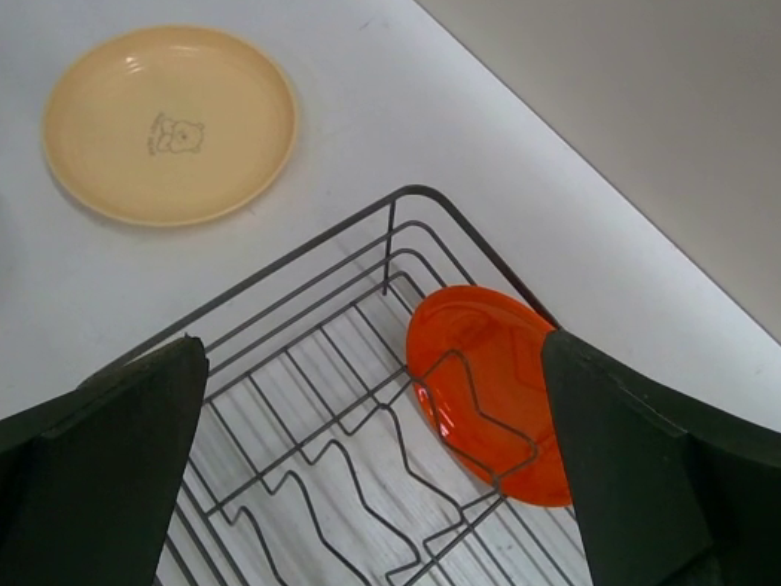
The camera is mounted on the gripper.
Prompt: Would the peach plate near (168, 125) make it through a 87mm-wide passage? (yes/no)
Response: No

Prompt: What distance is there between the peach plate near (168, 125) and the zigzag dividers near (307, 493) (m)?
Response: 0.319m

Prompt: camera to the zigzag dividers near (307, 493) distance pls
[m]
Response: 0.393m

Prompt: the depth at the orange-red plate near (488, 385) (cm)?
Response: 36.5cm

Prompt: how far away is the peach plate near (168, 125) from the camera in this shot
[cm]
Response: 49.5cm

